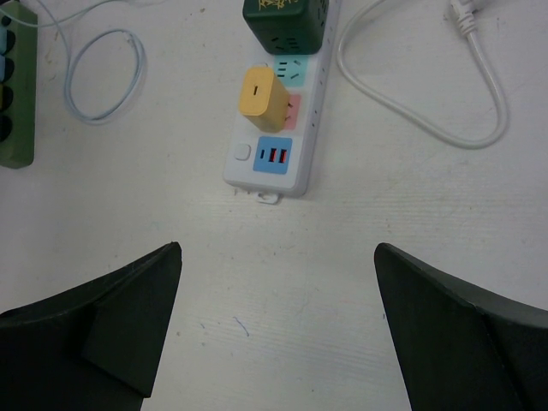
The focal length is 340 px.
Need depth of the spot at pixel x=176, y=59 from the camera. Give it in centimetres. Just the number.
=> 40.3
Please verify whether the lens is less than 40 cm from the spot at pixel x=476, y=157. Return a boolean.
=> true
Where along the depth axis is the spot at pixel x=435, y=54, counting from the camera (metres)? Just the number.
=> 0.299
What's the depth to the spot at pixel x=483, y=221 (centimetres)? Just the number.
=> 26.8
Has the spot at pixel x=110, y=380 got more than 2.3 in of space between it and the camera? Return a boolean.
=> true
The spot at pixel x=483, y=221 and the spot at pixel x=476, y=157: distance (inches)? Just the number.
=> 2.1
